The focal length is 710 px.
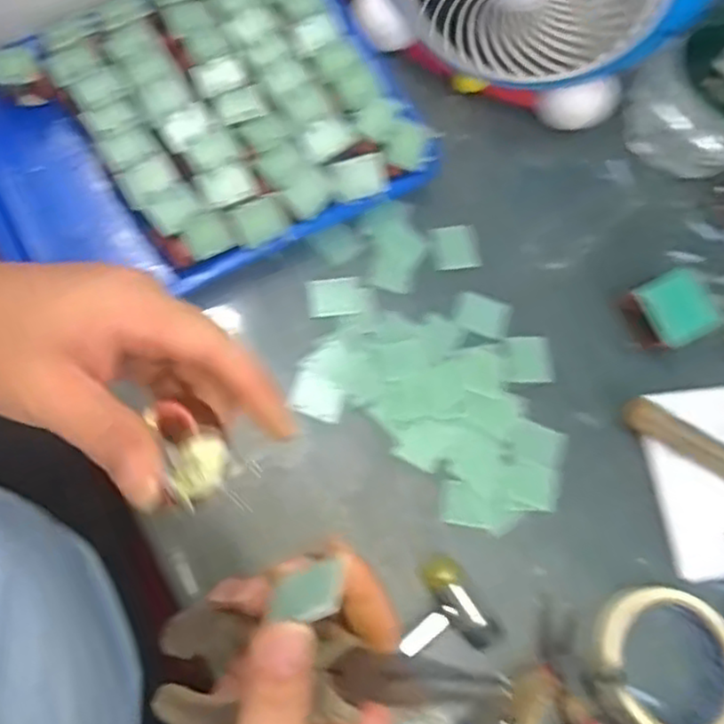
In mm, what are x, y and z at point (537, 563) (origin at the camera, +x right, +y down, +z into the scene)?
(120, 139, 510)

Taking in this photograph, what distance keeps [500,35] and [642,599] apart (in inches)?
16.17

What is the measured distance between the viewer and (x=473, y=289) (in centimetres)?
55.9

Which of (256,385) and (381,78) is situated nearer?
(256,385)

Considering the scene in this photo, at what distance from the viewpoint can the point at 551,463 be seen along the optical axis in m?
0.533

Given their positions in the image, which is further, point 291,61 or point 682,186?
point 682,186

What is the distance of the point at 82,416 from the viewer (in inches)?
10.62

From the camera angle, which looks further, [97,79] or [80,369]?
[97,79]

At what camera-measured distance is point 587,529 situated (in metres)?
0.524

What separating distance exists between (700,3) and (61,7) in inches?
18.12

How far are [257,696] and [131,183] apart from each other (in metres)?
0.355

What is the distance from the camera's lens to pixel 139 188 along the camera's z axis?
19.08 inches

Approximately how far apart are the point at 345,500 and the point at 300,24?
36.9cm

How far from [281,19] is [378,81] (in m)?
0.093

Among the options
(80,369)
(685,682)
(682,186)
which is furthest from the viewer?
(682,186)

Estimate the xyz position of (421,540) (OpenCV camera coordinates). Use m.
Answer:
(0.040, 0.124, 0.503)

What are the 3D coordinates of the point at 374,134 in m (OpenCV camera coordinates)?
(0.009, -0.174, 0.535)

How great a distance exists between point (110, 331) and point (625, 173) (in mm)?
494

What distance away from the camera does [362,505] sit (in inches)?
19.95

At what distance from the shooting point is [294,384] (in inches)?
20.12

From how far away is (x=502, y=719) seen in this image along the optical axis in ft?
1.508

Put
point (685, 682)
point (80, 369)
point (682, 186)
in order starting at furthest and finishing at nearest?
point (682, 186), point (685, 682), point (80, 369)

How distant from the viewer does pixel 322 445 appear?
1.668 ft
